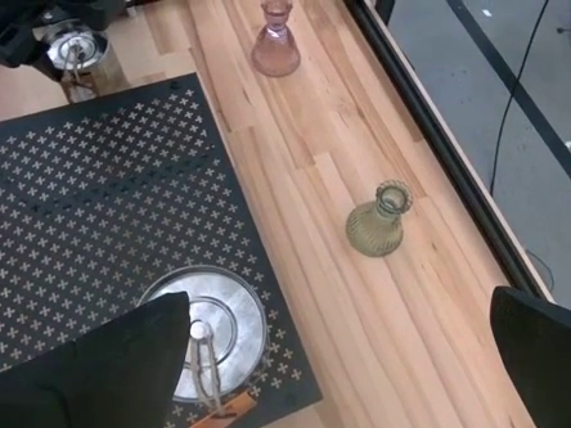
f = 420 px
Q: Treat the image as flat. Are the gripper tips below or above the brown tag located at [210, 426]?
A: Above.
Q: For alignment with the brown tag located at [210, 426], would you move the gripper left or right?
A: Left.
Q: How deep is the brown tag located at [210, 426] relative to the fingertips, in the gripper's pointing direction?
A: Roughly 79 mm.
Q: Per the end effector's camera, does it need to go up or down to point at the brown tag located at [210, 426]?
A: Down.
